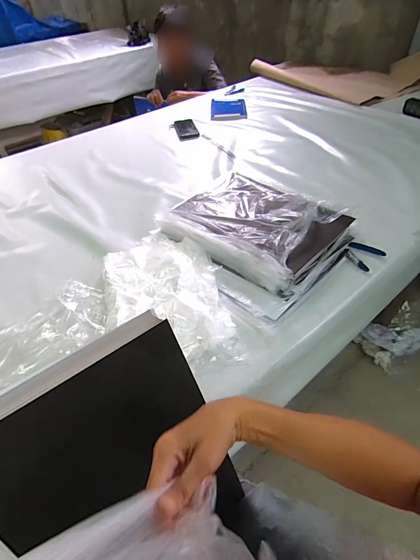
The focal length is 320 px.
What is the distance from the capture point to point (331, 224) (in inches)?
28.67

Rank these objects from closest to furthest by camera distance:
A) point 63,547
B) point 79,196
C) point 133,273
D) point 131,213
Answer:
point 63,547 < point 133,273 < point 131,213 < point 79,196

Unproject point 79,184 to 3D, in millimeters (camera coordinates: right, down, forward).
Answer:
(-445, -326, 1088)

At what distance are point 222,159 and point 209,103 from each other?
0.510 m

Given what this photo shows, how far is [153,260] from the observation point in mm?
715

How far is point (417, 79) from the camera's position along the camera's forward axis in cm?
150.2

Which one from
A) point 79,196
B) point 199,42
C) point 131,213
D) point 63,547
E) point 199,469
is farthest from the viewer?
point 199,42

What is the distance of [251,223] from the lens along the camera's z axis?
2.424 ft

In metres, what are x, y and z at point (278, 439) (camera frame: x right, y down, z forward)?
(0.072, 0.168, 0.337)

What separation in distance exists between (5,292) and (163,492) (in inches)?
25.00

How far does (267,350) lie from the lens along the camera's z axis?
56.2cm

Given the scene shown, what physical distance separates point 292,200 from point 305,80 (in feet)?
4.633

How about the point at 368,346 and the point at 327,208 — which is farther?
the point at 368,346

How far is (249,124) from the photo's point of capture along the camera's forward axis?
1.349 m

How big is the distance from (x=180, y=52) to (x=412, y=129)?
136.0 centimetres

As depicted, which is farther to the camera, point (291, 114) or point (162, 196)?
point (291, 114)

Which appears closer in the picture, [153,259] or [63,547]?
[63,547]

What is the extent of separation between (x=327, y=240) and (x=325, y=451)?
0.487m

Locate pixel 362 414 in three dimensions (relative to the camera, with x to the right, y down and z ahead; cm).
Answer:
(68.5, 60.8, 144.1)

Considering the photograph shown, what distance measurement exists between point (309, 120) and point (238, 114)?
315 mm

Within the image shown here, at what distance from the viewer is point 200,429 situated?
29.8 centimetres

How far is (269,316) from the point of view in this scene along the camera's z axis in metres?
0.605

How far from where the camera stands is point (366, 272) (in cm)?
68.6
